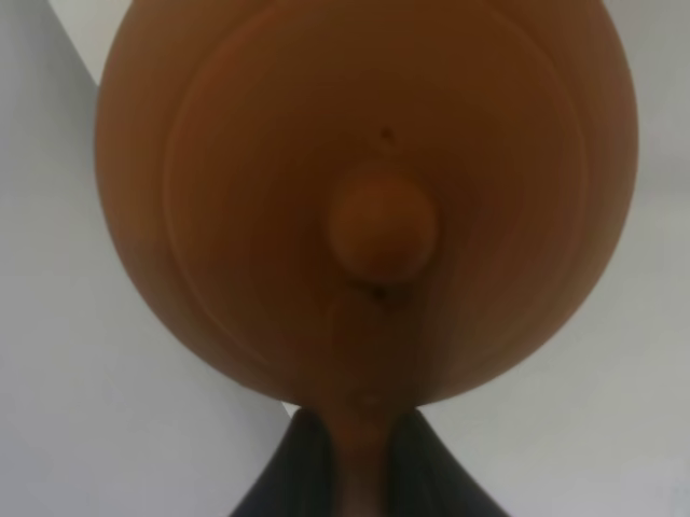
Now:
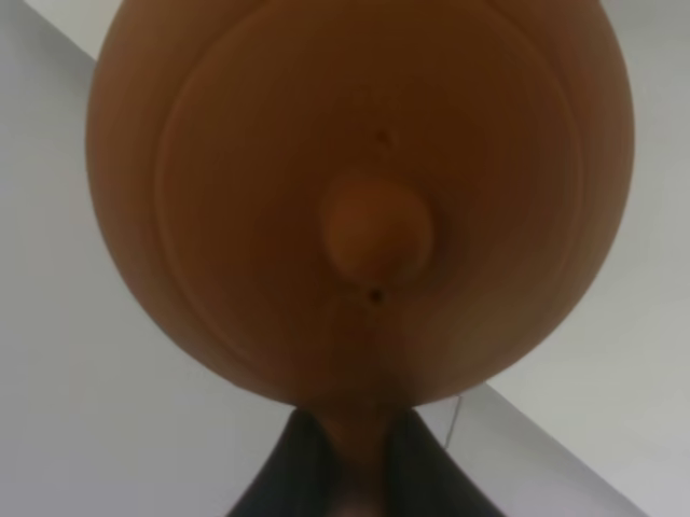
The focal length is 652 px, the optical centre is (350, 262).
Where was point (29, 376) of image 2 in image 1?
out of view
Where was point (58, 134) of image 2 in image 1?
out of view
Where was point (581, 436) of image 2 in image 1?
out of view
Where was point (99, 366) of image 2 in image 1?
out of view
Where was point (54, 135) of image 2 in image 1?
out of view
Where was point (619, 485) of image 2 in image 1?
out of view
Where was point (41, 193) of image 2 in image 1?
out of view
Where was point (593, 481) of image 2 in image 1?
out of view
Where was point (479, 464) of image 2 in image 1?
out of view
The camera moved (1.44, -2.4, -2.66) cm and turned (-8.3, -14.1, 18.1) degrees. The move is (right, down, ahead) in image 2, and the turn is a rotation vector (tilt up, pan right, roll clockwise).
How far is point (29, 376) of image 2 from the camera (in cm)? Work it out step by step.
In image 1: out of view, so can't triangulate
Depth by eye ~ 29.9 cm
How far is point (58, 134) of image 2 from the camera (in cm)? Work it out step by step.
In image 1: out of view, so can't triangulate
Depth by eye ~ 28.2 cm
